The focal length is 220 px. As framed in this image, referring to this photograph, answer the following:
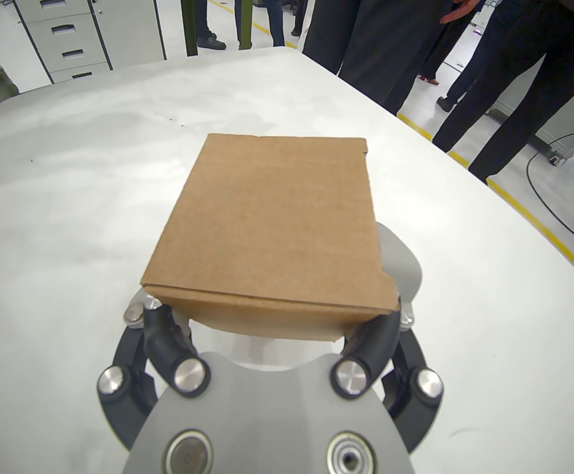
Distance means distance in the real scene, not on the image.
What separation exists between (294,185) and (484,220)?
12.39 inches

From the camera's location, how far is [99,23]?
107.0 cm

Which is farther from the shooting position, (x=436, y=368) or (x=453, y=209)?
(x=453, y=209)

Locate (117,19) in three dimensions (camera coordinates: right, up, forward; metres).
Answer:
(-0.909, 1.148, 1.102)

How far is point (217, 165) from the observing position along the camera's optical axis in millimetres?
105

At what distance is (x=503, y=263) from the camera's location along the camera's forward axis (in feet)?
0.77

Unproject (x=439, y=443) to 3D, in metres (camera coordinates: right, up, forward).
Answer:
(0.122, -0.167, 0.142)

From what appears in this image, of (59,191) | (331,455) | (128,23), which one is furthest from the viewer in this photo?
(128,23)

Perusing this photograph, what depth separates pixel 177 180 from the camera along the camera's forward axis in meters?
0.25

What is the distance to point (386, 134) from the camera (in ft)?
1.13

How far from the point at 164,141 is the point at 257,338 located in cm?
26.4

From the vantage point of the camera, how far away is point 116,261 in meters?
0.19

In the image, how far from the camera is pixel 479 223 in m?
0.26

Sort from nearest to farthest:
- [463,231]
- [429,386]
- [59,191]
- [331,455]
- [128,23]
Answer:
[331,455] < [429,386] < [59,191] < [463,231] < [128,23]

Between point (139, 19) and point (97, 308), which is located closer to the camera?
point (97, 308)

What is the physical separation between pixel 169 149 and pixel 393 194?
295 mm

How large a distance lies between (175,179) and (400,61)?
2.206 feet

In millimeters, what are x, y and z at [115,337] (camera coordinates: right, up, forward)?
(-127, -88, 159)

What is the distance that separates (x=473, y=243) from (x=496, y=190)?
1.62m

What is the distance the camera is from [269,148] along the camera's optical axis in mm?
111

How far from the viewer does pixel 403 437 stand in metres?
0.05

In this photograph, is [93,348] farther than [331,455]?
Yes

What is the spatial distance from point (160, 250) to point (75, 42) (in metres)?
1.80
